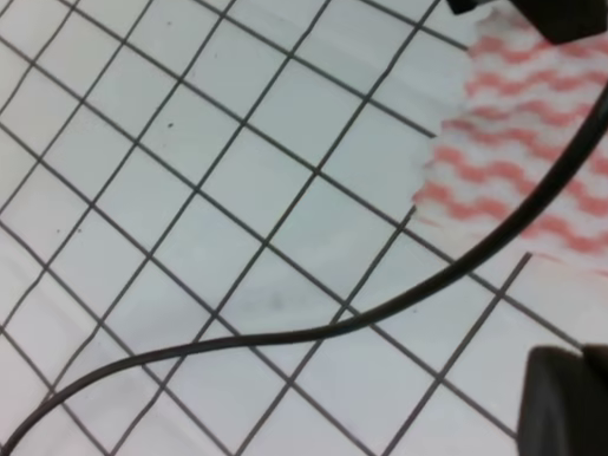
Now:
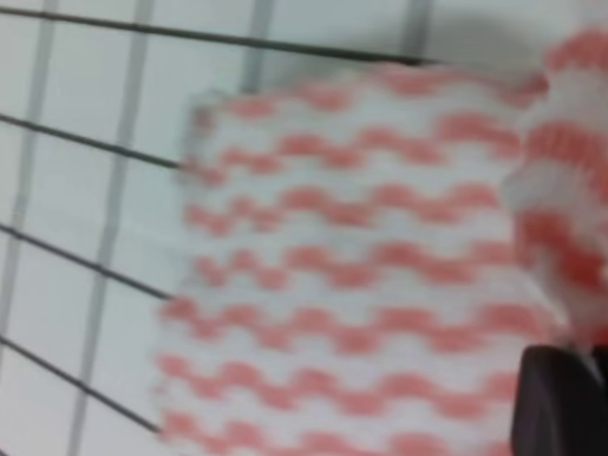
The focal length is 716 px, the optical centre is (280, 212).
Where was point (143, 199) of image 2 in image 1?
[415, 60]
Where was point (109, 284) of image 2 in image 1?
[362, 108]
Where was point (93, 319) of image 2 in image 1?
[339, 129]
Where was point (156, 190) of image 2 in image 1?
[429, 57]
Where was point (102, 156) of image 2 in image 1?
[388, 22]
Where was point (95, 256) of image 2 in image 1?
[356, 87]
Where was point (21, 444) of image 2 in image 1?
[236, 200]
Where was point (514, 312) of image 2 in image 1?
out of view
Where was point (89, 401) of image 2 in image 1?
[314, 182]
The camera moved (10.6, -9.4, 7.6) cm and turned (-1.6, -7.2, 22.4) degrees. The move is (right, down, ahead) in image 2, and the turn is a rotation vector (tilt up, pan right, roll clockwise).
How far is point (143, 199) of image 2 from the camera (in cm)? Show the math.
Match in image 1: (415, 60)
Lens distortion: small
With the camera's turn undone = (415, 60) rotated by (1.6, 7.2, -22.4) degrees = (434, -24)
Shift in x = 434 - 143 = 291 px
Pixels from centre = 434 - 280 = 154 px
Depth = (focal length * move right - pixels from centre * move ahead) / shift = (716 * 10.6 - 154 * 7.6) / 291 = (7589.6 - 1170.4) / 291 = 6419.2 / 291 = 22.1 cm
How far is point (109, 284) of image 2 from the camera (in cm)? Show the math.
Match in image 1: (362, 108)
Lens distortion: small
With the camera's turn undone = (362, 108) rotated by (1.6, 7.2, -22.4) degrees = (402, 44)
Shift in x = 402 - 109 = 293 px
Pixels from centre = 402 - 280 = 122 px
Depth = (focal length * move right - pixels from centre * move ahead) / shift = (716 * 10.6 - 122 * 7.6) / 293 = (7589.6 - 927.2) / 293 = 6662.4 / 293 = 22.7 cm
